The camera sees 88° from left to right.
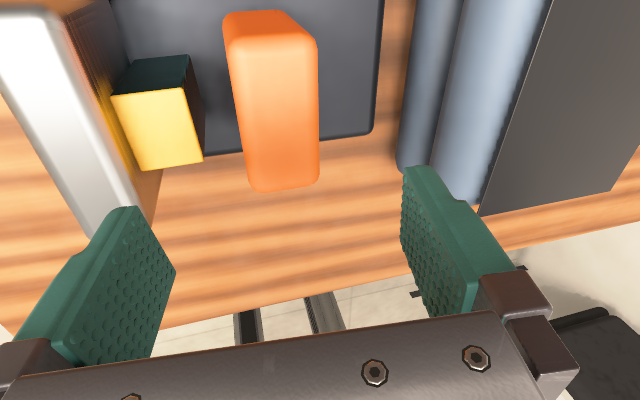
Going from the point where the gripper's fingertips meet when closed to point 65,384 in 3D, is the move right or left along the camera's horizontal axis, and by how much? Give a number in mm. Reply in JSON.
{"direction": "left", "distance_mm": 32}

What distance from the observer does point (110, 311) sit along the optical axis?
95 millimetres

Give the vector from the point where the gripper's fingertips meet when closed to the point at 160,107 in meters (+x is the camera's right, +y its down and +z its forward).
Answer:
(-0.077, -0.063, 0.063)

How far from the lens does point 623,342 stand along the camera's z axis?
1.331 m

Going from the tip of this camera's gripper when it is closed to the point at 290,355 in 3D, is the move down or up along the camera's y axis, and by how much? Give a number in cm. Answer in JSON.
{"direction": "down", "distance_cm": 1.9}

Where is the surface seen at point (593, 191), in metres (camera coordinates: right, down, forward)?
(0.278, -0.009, 0.339)

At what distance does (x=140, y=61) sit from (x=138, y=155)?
8.0 cm

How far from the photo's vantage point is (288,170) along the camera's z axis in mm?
217

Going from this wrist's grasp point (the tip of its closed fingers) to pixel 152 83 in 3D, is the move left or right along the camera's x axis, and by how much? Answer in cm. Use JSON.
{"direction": "left", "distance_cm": 8.4}

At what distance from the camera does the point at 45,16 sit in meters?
0.144

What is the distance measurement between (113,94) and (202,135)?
6.0 centimetres

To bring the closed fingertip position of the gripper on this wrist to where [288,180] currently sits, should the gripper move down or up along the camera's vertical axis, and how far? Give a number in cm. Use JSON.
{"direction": "up", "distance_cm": 2.2}

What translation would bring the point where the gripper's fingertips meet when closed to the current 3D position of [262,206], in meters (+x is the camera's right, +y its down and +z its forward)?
(-0.052, -0.002, 0.261)

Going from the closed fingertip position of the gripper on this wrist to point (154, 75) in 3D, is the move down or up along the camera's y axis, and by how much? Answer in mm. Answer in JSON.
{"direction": "up", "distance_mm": 88}

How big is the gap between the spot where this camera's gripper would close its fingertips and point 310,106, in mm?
93

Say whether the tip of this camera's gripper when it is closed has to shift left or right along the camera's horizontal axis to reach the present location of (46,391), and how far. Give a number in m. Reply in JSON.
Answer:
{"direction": "left", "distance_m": 0.035}

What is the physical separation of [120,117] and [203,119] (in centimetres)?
7.3

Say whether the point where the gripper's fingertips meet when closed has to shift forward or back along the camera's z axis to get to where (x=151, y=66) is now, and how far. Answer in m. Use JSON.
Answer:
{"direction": "forward", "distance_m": 0.097}

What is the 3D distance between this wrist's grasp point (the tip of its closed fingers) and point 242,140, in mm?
93

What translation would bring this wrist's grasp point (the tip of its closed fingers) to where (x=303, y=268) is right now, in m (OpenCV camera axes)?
(-0.008, 0.088, 0.343)
